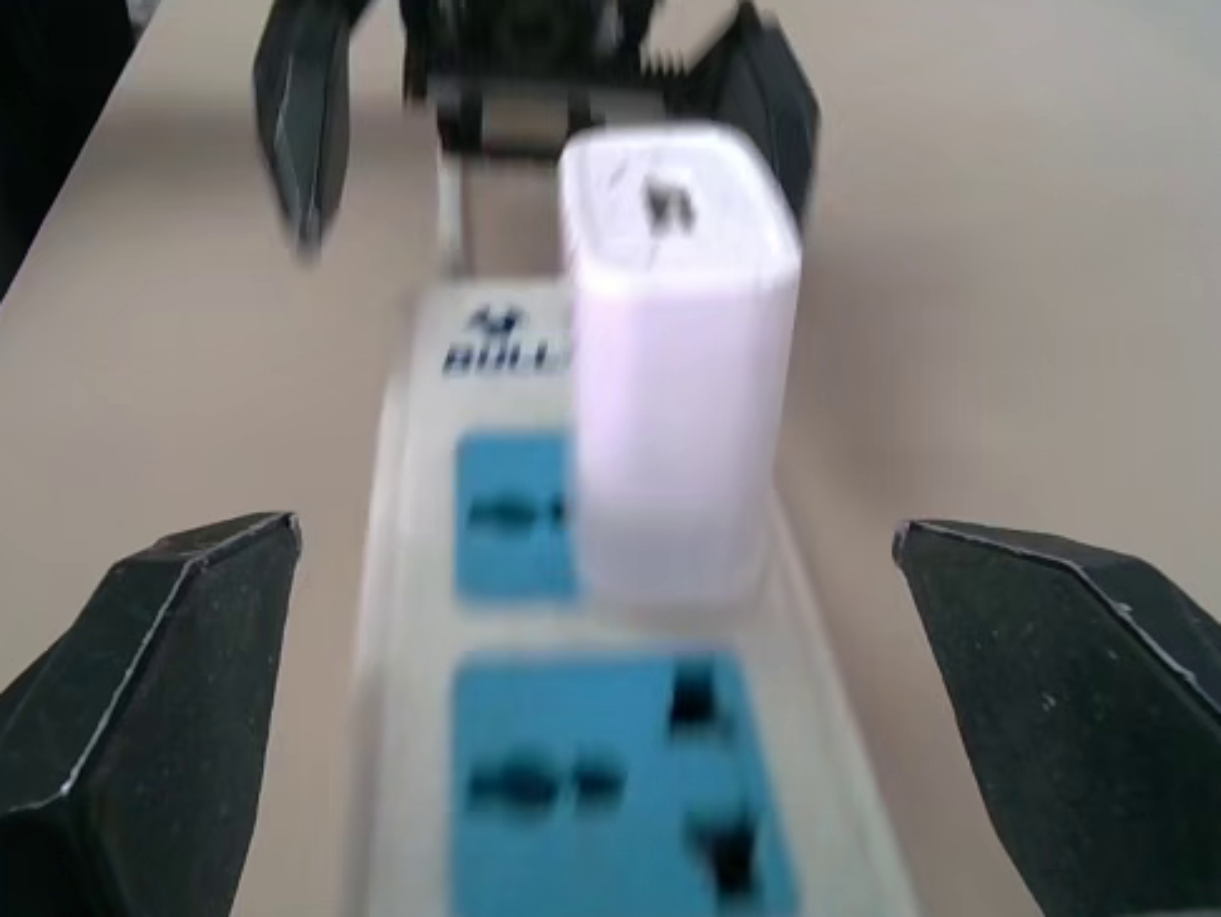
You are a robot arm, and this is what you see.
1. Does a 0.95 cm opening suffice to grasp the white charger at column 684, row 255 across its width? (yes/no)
No.
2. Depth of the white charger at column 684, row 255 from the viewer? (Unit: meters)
0.105
